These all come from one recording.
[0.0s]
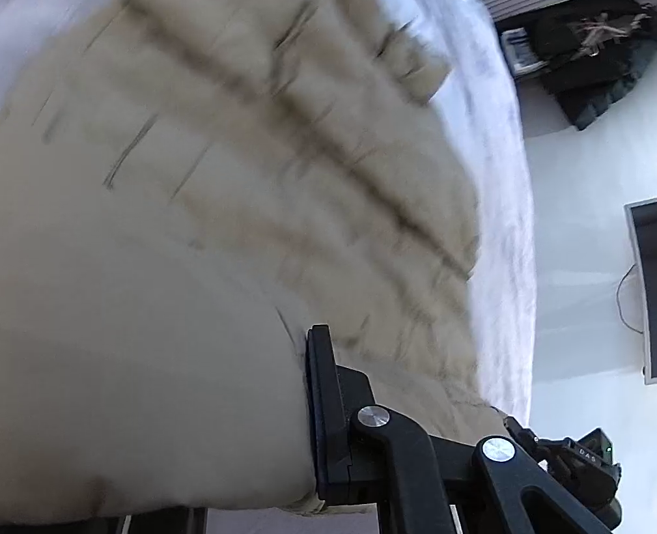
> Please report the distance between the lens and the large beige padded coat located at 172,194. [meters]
0.215 meters
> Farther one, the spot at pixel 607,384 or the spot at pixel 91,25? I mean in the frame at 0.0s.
the spot at pixel 607,384
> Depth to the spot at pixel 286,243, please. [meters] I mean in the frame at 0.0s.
0.274 meters
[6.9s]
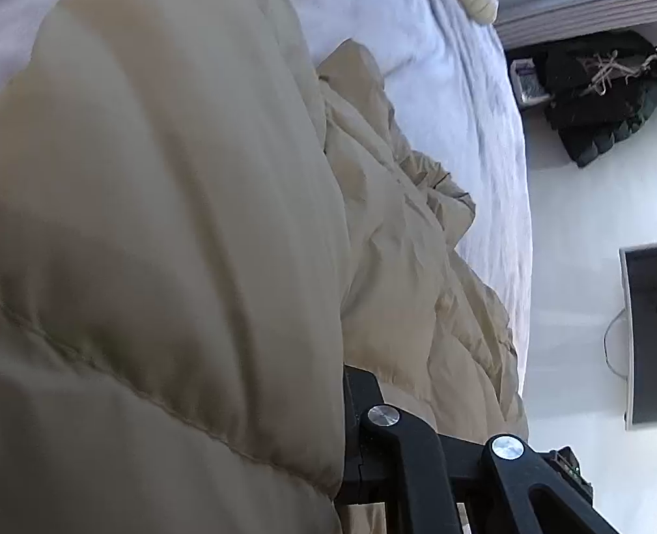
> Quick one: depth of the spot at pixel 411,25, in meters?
0.531 meters
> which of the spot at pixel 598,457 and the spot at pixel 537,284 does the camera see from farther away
the spot at pixel 537,284
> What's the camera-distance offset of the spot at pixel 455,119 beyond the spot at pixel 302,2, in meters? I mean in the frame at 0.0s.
0.368 meters
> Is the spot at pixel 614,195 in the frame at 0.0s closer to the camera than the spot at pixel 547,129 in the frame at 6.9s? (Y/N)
Y
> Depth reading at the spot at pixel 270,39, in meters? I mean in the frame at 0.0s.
0.289 meters
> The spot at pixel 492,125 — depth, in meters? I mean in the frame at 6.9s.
0.891 meters
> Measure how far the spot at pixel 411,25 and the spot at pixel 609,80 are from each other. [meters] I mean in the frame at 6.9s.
1.656 meters
